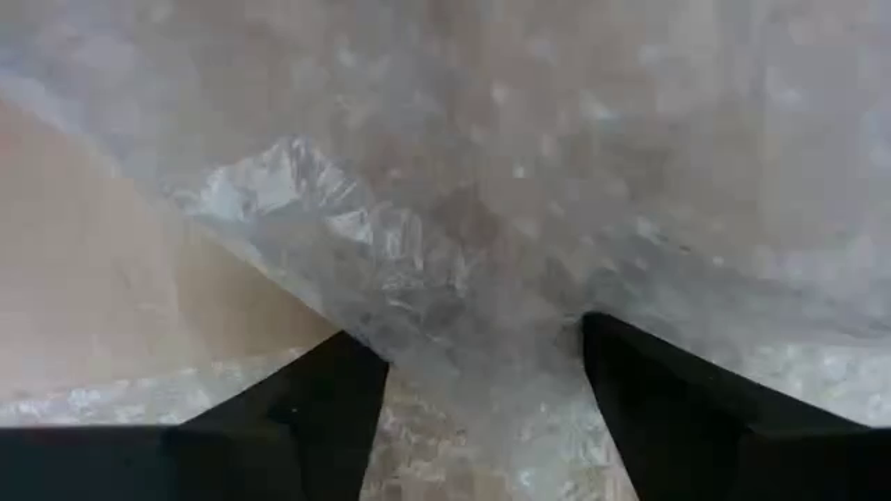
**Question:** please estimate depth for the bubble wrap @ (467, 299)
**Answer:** I'd estimate 4 in.

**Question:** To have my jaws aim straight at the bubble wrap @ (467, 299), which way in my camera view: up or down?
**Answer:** Up.

